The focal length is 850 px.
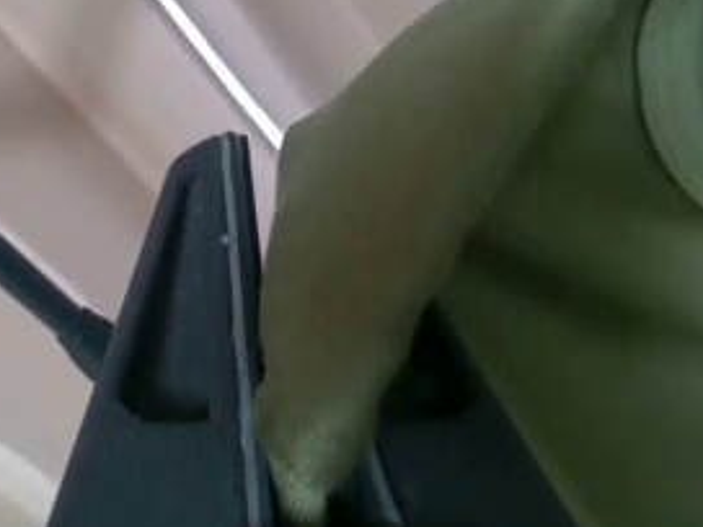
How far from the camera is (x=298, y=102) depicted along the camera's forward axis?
0.614 m

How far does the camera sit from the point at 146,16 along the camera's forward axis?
53.3 centimetres

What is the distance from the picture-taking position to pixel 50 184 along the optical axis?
59.1cm

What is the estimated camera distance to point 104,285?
2.158 feet

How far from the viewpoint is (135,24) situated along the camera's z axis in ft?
1.751

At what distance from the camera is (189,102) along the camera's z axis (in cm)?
57.9

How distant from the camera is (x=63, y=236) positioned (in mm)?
622

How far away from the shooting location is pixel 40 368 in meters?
0.663

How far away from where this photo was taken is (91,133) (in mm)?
573
